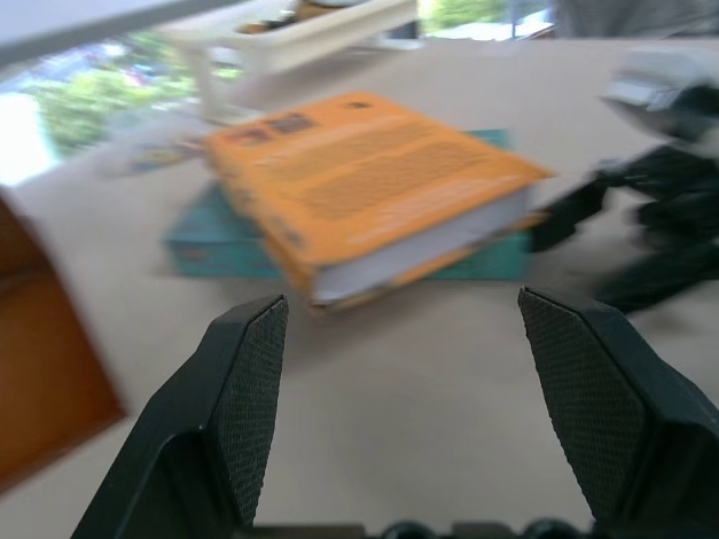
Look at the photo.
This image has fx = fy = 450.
- How far is the point at 686,78 located from the point at 159,419? Use cm. Just the number.
= 23.9
- Compute the depth of the point at 270,244 in camera coordinates. Use cm. Just the number.
= 23.8
- Which has the larger depth value, the point at 706,437 or the point at 569,244?
= point at 569,244
- Tell me how far into the scene the point at 686,78 sits, measured from the camera. Use cm. Just the number.
= 19.4
- how far away is the point at 220,145 from the camera in this shot
Use cm. Just the number.
= 31.4
- hey which is further back, the point at 159,419 or the point at 664,182
= point at 664,182
- how far between the point at 664,182 and the point at 569,244
Use cm. Just the number.
= 7.2
